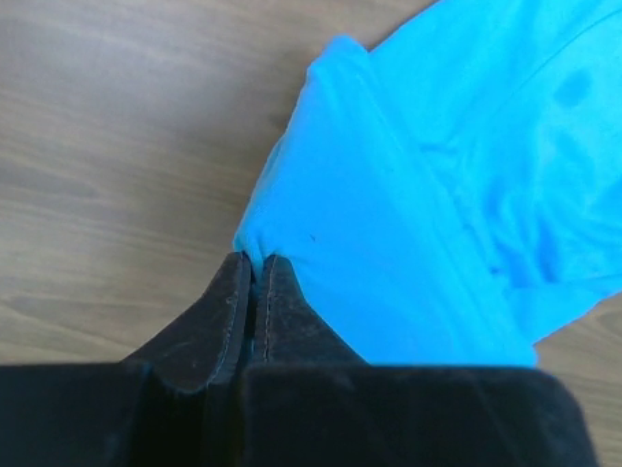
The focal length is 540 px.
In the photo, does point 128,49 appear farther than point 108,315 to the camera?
No

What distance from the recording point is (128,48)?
0.275 metres

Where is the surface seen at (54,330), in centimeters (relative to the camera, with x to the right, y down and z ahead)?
(-14.6, 5.5, 29.8)

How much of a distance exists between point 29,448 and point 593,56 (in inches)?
14.53

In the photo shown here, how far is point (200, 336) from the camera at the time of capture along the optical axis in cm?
8.8

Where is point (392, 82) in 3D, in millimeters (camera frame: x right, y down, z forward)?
(46, -86, 303)

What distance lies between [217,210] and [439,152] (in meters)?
0.133

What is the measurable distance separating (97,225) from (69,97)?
0.230ft

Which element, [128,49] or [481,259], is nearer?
[128,49]

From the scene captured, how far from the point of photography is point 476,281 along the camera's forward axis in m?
0.325

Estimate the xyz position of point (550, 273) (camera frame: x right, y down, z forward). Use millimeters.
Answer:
(150, 25, 345)

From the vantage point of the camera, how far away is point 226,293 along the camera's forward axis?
11.0 centimetres

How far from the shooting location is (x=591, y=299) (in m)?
0.358

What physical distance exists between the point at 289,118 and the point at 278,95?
1.4 centimetres

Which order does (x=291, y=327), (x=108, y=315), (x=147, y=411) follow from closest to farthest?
(x=147, y=411) → (x=291, y=327) → (x=108, y=315)

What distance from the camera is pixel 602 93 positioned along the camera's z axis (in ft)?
1.088

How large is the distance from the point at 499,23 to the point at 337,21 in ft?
0.310

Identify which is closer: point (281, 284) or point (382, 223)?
point (281, 284)

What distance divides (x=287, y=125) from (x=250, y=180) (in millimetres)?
38

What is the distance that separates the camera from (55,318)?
11.67 inches

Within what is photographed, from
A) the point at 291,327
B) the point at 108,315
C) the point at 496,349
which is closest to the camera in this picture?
the point at 291,327

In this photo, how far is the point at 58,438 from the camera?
0.031 meters

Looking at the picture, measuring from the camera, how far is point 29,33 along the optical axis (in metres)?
0.262
